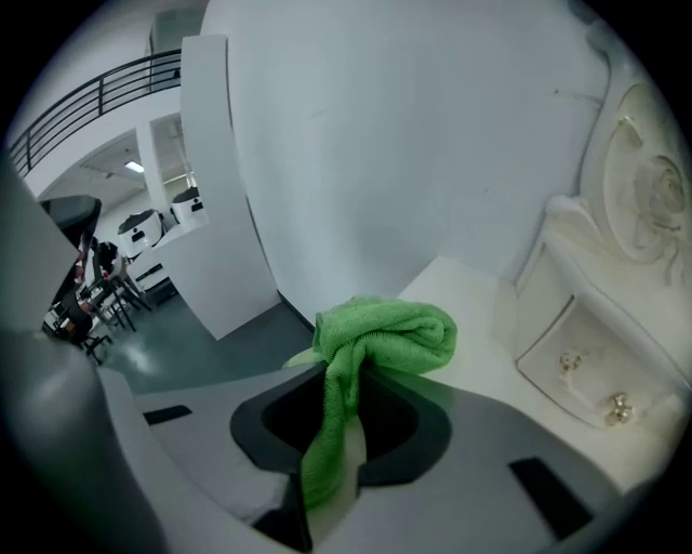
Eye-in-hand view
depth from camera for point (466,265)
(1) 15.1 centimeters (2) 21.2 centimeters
(2)

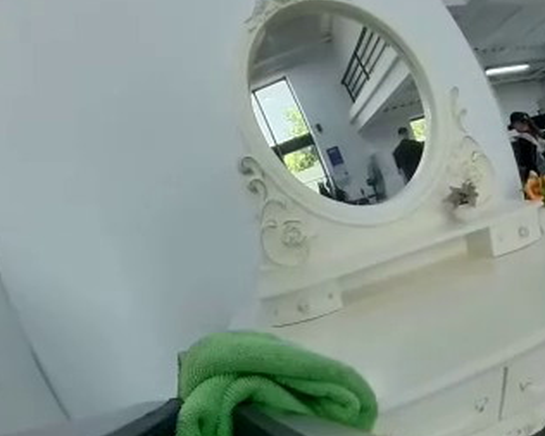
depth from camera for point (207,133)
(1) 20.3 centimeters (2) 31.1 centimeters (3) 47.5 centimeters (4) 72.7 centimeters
(4)

